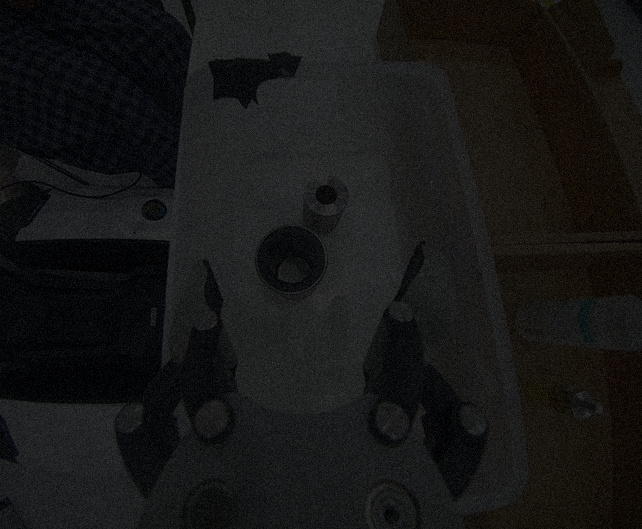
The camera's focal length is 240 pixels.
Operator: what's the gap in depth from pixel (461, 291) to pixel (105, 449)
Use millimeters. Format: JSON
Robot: {"answer_mm": 230}
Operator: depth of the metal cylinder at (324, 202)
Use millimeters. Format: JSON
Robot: {"answer_mm": 199}
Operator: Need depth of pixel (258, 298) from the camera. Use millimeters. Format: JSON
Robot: {"answer_mm": 229}
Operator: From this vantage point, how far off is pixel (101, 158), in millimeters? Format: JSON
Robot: {"answer_mm": 425}
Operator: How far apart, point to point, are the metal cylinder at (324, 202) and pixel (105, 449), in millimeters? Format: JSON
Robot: {"answer_mm": 590}
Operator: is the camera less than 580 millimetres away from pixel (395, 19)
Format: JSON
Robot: {"answer": true}
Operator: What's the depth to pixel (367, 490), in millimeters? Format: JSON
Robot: {"answer_mm": 46}
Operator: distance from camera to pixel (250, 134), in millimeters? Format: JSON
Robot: {"answer_mm": 228}
